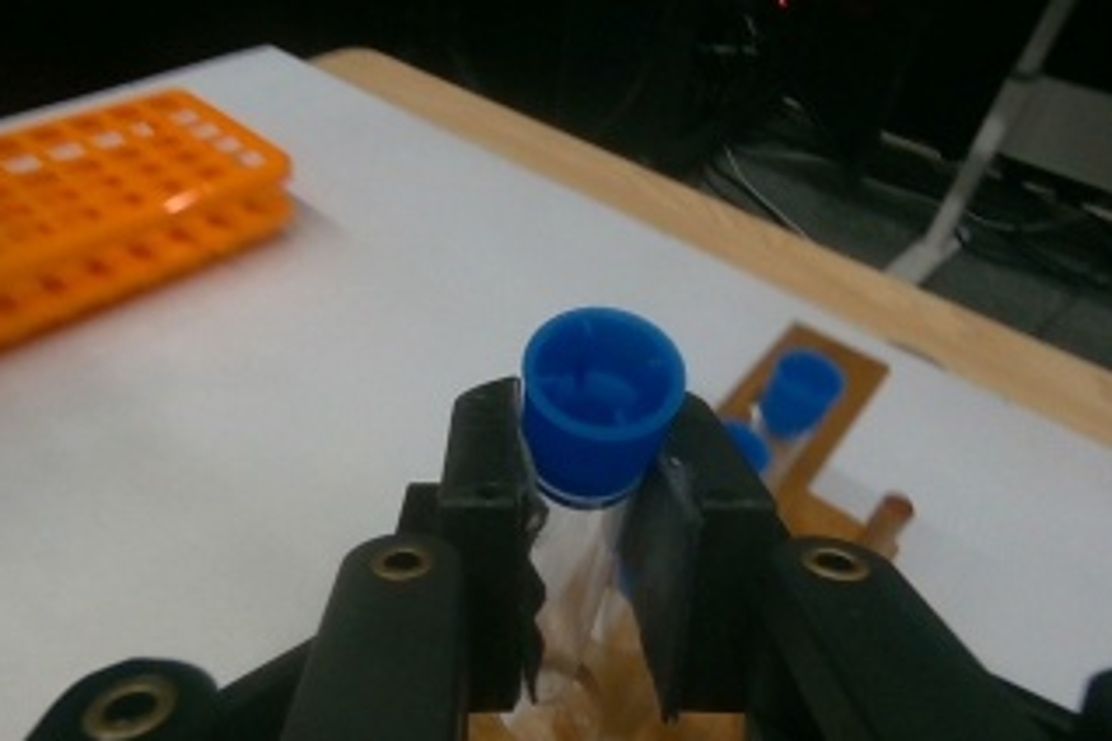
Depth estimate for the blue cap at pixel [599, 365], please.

8.3 centimeters.

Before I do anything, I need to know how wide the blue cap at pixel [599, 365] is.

1.5 centimeters.

